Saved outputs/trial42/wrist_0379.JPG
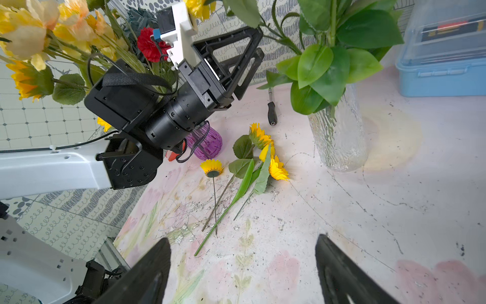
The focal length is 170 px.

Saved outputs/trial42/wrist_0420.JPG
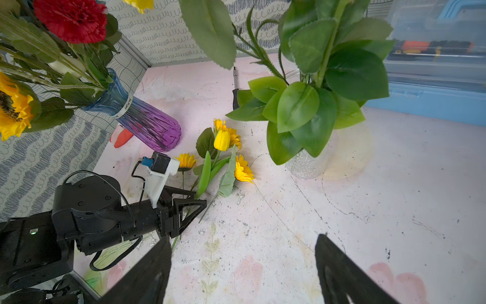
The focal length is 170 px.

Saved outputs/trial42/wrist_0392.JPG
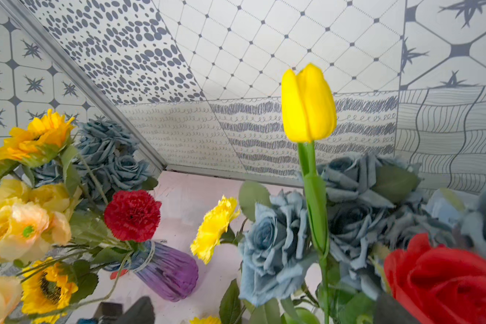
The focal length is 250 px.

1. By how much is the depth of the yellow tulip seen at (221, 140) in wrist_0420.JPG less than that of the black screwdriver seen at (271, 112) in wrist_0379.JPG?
13.1 cm
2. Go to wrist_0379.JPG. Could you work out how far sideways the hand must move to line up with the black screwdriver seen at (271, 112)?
Right by 8.8 cm
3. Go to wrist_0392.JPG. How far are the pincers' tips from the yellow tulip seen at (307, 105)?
10.4 cm
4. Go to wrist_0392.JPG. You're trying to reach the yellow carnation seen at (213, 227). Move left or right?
Left
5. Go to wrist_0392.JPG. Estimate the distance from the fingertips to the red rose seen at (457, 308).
9.3 cm
